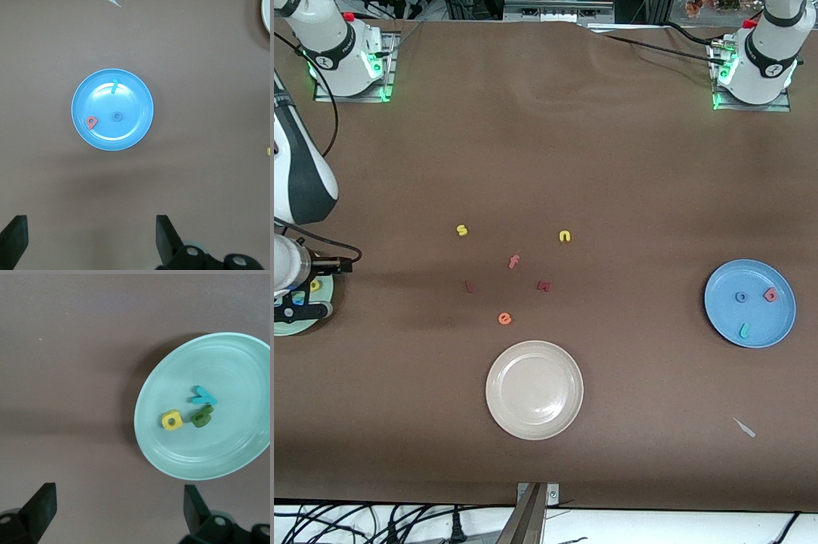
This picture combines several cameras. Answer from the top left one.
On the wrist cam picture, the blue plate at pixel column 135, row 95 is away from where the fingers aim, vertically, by 13.1 cm up.
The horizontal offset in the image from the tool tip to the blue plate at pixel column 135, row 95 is 8.1 cm right.
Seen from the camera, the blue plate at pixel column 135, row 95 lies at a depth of 53.3 cm.
